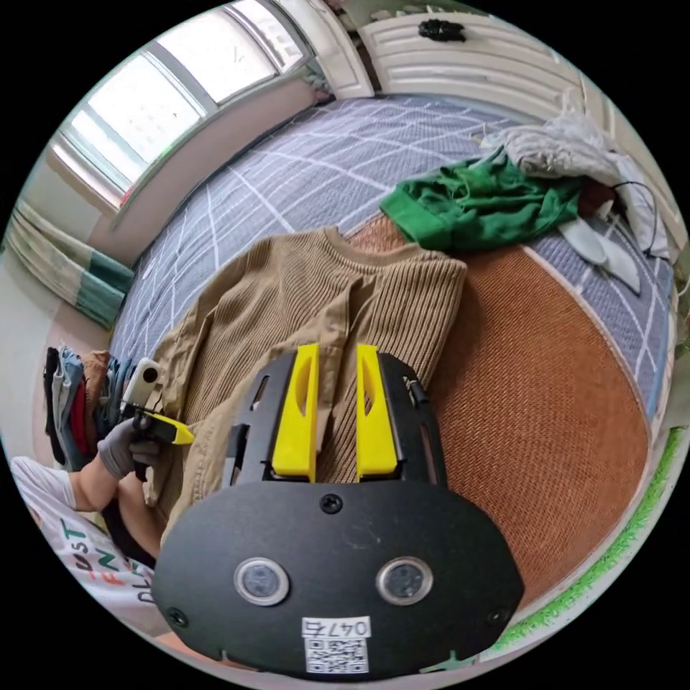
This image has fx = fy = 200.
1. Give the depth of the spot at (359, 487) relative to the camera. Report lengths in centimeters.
Roughly 4.9 centimeters.
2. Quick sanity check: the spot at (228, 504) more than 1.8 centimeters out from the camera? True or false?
True.
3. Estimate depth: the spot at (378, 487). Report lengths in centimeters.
Roughly 4.9 centimeters.
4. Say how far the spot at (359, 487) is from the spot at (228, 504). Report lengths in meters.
Roughly 0.039 meters.
